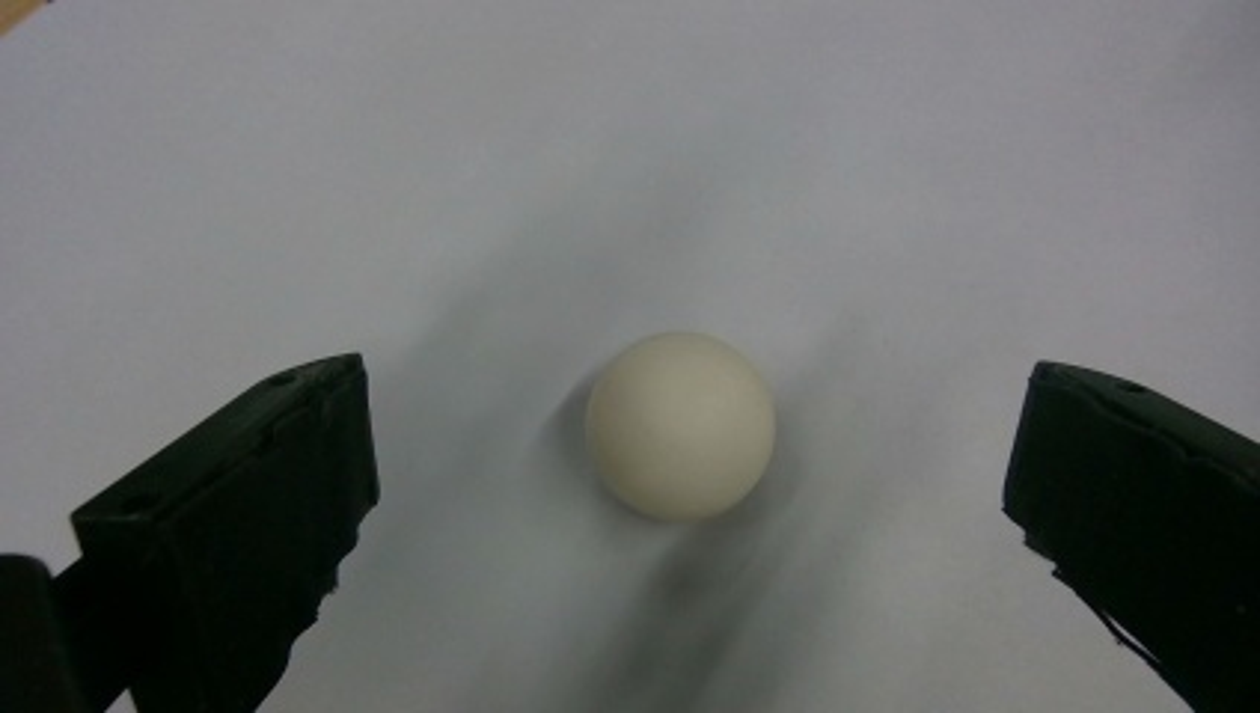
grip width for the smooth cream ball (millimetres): 38
